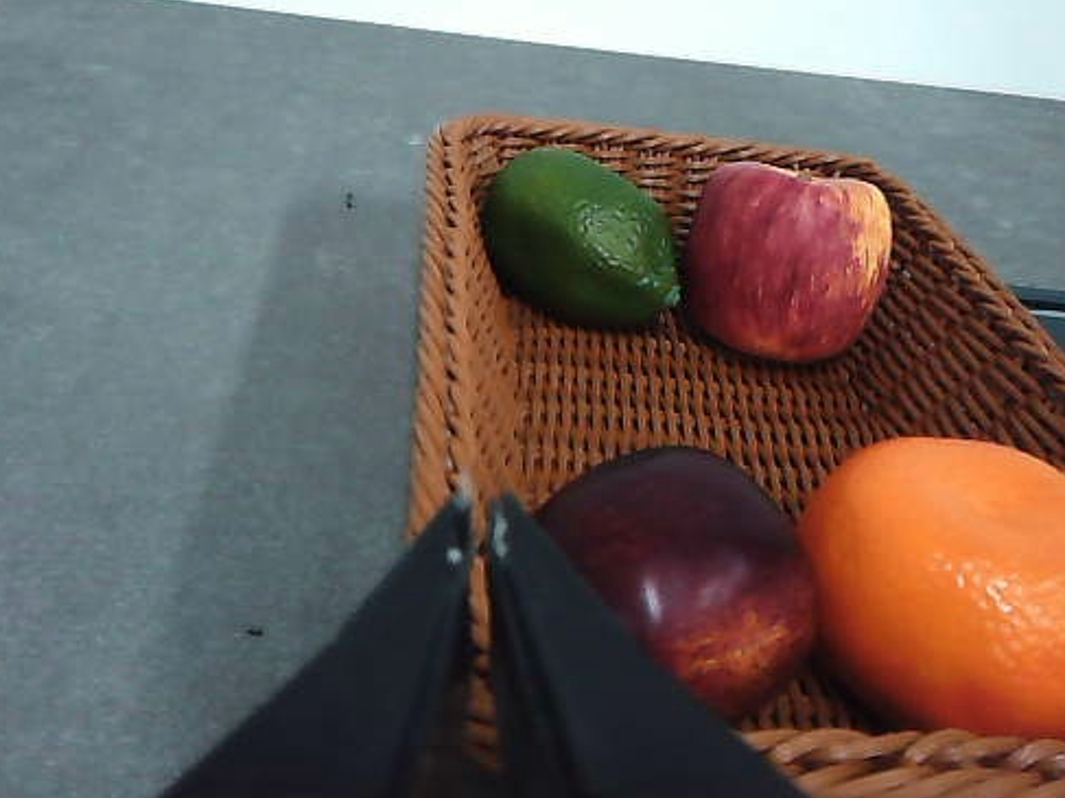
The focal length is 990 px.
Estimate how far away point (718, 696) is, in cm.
20.1
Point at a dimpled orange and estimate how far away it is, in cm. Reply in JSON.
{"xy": [989, 595], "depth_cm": 21.0}
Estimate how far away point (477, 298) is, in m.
0.317
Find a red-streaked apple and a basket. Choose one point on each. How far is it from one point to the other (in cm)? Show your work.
Red-streaked apple: at (783, 248), depth ~ 33.8 cm
Basket: at (532, 399), depth ~ 33.8 cm
Offset across the image ~ 10.0 cm
Depth offset = 33.8 - 33.8 = 0.0 cm
Distance = sqrt(offset across the image**2 + depth offset**2) = sqrt(10.0**2 + 0.0**2) = 10.0 cm
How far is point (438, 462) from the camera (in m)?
0.225
